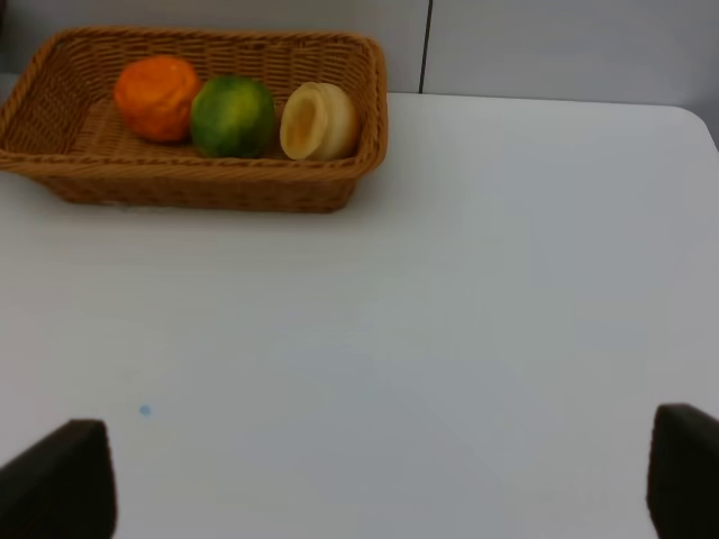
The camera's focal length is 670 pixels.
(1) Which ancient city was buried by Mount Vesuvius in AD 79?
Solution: Pompeii
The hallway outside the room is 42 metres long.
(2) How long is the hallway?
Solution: 42 metres
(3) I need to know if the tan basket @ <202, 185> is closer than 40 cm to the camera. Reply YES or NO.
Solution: NO.
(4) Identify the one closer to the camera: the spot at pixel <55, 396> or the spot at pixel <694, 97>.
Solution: Looking at the spot at pixel <55, 396> and the spot at pixel <694, 97>, what sits nearer the lens is the spot at pixel <55, 396>.
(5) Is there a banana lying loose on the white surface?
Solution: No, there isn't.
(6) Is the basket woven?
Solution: Yes, it is.
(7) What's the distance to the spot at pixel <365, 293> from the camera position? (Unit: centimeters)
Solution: Looking through the camera, the spot at pixel <365, 293> is about 49.1 cm away.
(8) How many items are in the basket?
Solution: There are three items in the basket.
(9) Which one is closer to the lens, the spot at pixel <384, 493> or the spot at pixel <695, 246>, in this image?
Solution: In the comparison between the spot at pixel <384, 493> and the spot at pixel <695, 246>, the closer to the camera is the spot at pixel <384, 493>.
